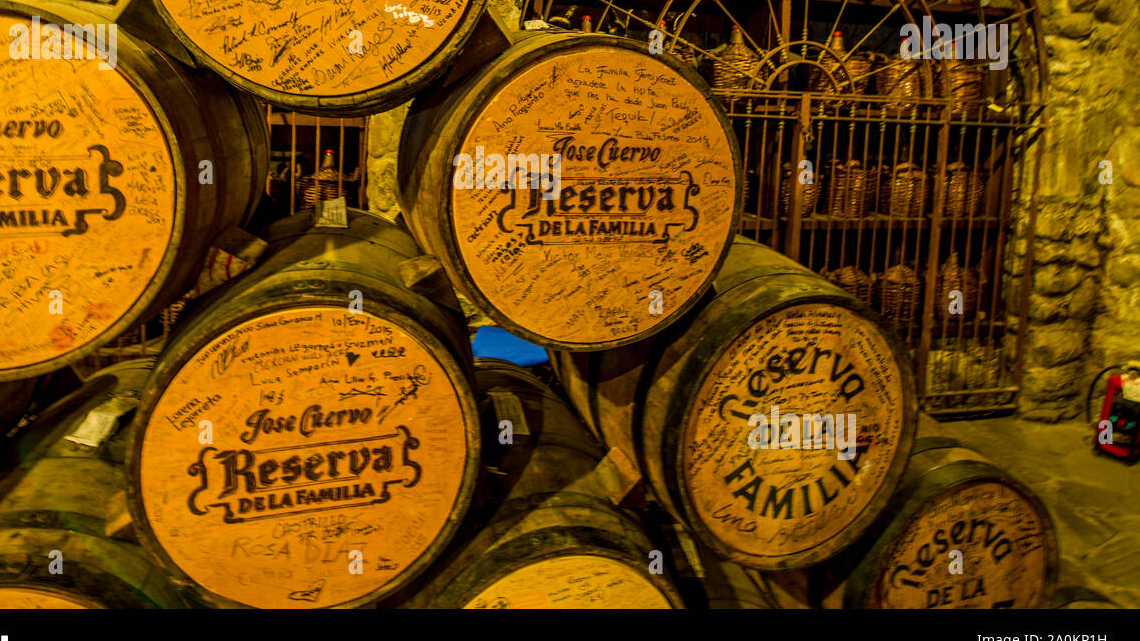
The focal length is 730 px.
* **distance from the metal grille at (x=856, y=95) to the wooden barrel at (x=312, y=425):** 2.41 m
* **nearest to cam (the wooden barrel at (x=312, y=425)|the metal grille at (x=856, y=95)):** the wooden barrel
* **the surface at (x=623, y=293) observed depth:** 1.27 m
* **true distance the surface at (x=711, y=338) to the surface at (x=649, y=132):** 0.38 m
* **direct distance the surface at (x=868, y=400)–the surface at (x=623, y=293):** 0.49 m
